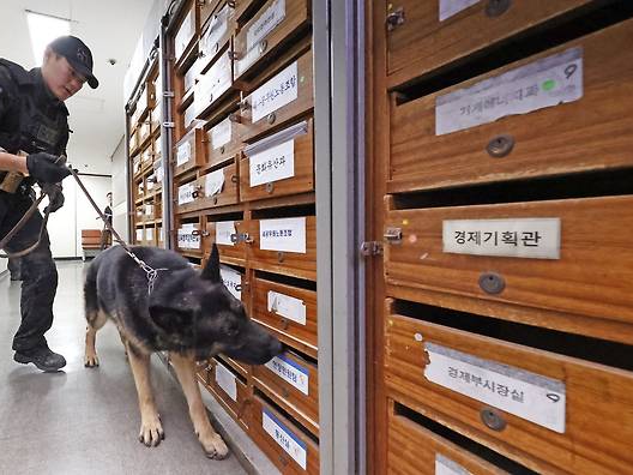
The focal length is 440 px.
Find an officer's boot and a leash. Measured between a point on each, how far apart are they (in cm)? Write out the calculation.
Officer's boot: pixel (41, 359), depth: about 225.8 cm
Leash: pixel (48, 210), depth: about 210.1 cm
Gap across the image: about 75.9 cm
Depth gap = 225.8 - 210.1 = 15.7 cm
Distance = sqrt(gap across the image^2 + depth gap^2) = sqrt(75.9^2 + 15.7^2) = 77.5 cm
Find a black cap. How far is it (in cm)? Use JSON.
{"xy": [76, 56], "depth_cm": 199.9}
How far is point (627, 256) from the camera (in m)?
0.726
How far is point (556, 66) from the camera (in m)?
0.784
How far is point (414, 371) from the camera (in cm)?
97.5
